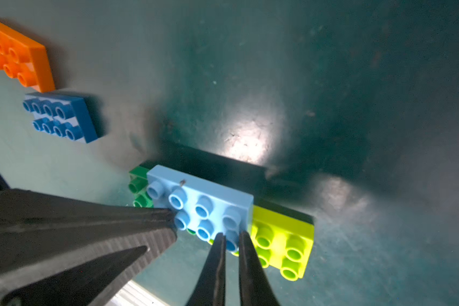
<question>If a flashlight at the orange brick @ [12, 51] were aimed straight at the lime brick @ [281, 239], which way across the photo would its beam point, right or left?</question>
<answer>Right</answer>
<question>If you scanned the image starting at its left edge, which would you reach last, the lime brick @ [281, 239] or the orange brick @ [12, 51]?</question>
<answer>The lime brick</answer>
<question>A scanner reads this picture one horizontal line at a time, beginning with the bottom line. Which of the lime brick @ [281, 239] or the dark blue brick @ [59, 116] does it reach first?</question>
<answer>The lime brick</answer>
<question>If pixel rows were numbered from the bottom of the photo upward, which of the dark blue brick @ [59, 116] or the lime brick @ [281, 239] would sit on a lower-numbered row?</question>
<answer>The lime brick</answer>
<question>Suppose the dark blue brick @ [59, 116] gets flicked horizontally so it crosses the whole picture before leaving. Does it go left or right?</question>
<answer>Right</answer>
